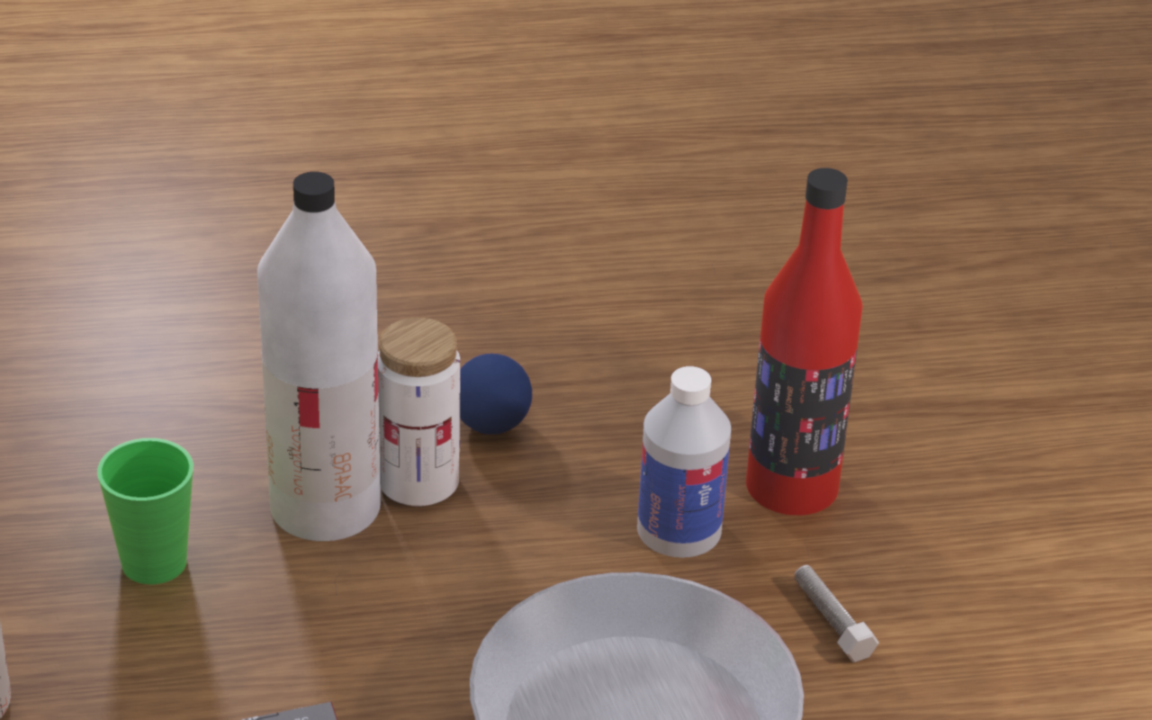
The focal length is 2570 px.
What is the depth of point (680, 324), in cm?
225.2
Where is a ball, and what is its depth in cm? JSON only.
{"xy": [493, 393], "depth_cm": 208.2}
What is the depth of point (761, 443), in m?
2.03
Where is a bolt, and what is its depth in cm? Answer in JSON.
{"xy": [846, 627], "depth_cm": 193.6}
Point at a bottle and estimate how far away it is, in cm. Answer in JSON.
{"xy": [319, 369], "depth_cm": 191.1}
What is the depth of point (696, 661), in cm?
192.3
